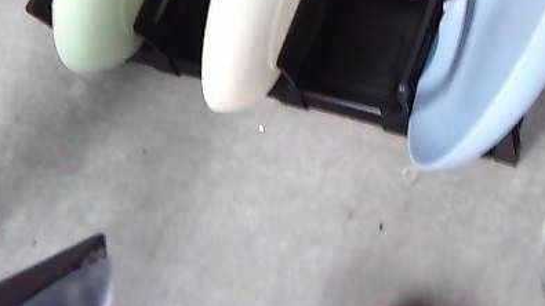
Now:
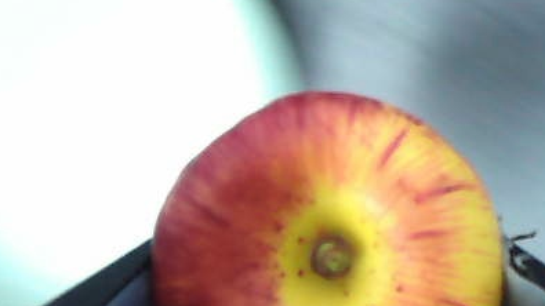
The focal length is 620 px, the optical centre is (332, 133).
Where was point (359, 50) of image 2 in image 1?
[348, 228]
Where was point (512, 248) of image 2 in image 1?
on the gripper
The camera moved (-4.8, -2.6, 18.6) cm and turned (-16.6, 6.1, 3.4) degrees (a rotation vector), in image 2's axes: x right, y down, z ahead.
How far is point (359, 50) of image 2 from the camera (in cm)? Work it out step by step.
Match in image 1: (348, 228)
Lens distortion: small
Without the rotation = (348, 228) rotated by (16.6, -6.1, -3.4) degrees = (282, 48)
Disparity in x = 282 − 359 = -77 px
Pixels from centre = 282 − 332 = -50 px
Depth = (focal length × move right − pixels from centre × move ahead) ÷ disparity = (620 × (-4.8) − (-50) × 18.6) ÷ (-77) = (-2976 − (-930)) ÷ (-77) = -2046 ÷ (-77) = 26.6 cm
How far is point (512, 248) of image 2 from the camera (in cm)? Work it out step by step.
Match in image 1: it moves with the camera, so can't triangulate
Depth by eye ≈ 13.1 cm
